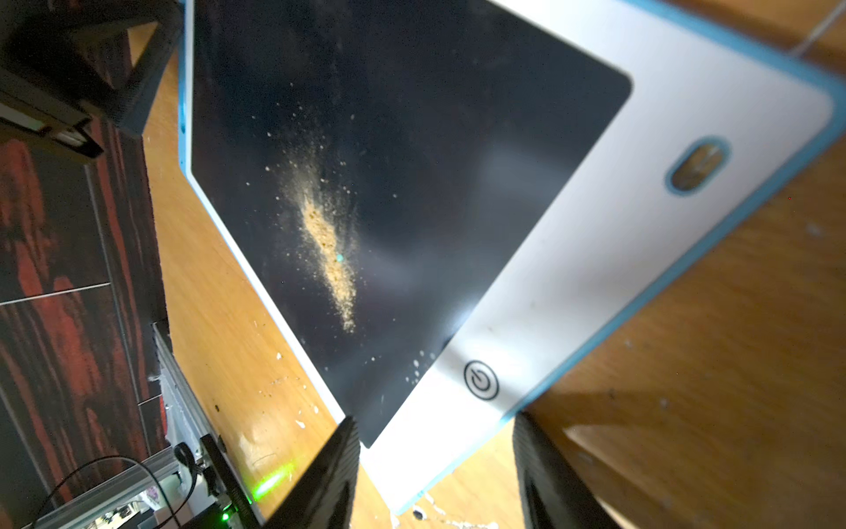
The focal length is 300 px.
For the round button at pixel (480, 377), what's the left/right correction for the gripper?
1.8 cm right
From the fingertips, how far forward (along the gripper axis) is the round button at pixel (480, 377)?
1.0 cm
